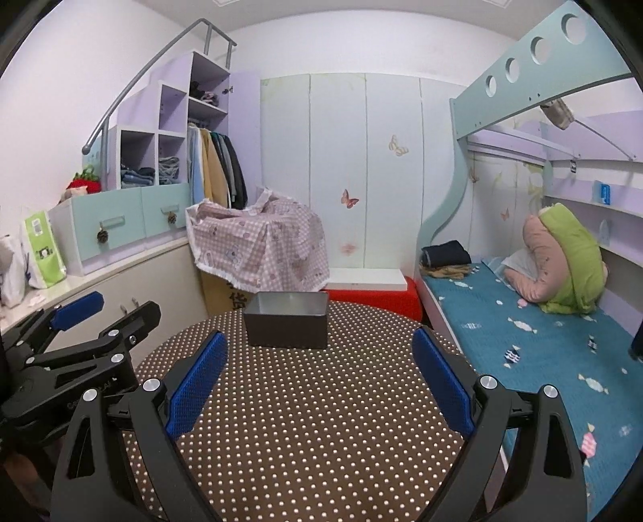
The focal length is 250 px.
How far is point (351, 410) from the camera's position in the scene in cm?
28.1

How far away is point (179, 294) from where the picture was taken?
1.07m

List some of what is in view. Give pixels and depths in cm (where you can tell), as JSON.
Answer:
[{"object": "bed", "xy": [542, 341]}, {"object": "wardrobe", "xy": [361, 168], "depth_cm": 162.0}]

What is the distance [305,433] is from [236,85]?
2.08 m

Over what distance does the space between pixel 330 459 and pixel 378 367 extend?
179mm

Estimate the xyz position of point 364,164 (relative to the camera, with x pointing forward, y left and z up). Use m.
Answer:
(1.608, -0.329, 0.718)

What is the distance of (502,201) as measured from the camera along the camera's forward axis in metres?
1.46

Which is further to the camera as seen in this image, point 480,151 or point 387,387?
point 480,151

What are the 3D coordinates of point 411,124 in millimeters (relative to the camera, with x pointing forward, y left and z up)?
(1449, -663, 1005)

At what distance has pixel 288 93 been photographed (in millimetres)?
1509

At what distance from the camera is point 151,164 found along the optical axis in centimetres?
95.4

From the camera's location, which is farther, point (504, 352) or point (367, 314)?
point (504, 352)

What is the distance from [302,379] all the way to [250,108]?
1.84 metres

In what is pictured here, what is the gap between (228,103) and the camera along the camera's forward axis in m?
1.50

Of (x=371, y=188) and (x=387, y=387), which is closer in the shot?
(x=387, y=387)

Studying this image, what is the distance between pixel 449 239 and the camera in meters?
1.64

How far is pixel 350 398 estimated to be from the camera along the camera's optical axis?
0.997 ft

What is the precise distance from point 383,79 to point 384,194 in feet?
2.92
